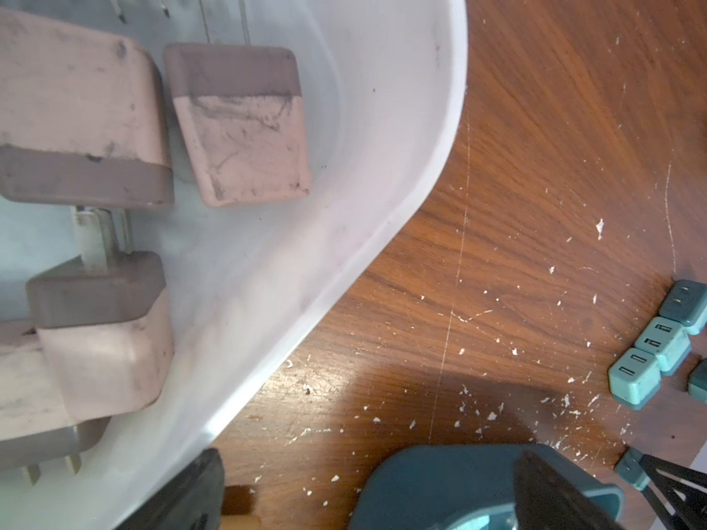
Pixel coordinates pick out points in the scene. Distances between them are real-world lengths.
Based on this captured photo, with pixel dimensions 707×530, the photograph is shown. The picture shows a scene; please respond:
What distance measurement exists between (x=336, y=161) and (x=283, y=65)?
4.2 cm

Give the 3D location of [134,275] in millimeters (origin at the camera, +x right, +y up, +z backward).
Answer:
(-69, -3, -97)

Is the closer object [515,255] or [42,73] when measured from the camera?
[42,73]

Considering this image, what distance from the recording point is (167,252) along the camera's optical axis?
12.8cm

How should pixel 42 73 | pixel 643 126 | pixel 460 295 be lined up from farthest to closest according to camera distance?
pixel 643 126, pixel 460 295, pixel 42 73

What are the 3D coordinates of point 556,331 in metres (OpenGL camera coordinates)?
(0.174, -0.053, -0.246)

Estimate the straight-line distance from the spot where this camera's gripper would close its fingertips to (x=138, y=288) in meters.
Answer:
0.09

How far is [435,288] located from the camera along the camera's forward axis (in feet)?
0.61

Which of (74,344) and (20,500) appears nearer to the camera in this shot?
(74,344)

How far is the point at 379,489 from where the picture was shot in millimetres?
188

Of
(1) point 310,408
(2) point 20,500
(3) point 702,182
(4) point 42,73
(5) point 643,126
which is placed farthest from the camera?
(3) point 702,182

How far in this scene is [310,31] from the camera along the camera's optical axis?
0.12 m

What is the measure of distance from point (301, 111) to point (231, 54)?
0.99 inches

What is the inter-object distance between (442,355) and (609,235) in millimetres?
172

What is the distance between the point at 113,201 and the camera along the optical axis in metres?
0.10

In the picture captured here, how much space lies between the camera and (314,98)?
0.13 m

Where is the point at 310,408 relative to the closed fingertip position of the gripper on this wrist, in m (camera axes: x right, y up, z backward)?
(-0.029, -0.026, -0.083)

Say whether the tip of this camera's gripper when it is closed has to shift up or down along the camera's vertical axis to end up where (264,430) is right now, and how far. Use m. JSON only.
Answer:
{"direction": "down", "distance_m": 0.034}

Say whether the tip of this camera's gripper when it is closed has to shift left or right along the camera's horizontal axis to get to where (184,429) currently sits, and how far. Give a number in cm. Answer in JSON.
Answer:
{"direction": "left", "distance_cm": 5.9}

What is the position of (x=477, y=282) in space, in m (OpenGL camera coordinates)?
(0.085, -0.011, -0.199)

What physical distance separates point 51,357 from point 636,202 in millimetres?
362

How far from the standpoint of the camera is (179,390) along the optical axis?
116 mm

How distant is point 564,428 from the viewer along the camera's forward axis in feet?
0.97

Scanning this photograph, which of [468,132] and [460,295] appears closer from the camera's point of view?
[468,132]

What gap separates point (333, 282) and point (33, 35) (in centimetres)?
9.7

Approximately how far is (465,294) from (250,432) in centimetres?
15.4

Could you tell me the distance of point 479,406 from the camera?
0.23m
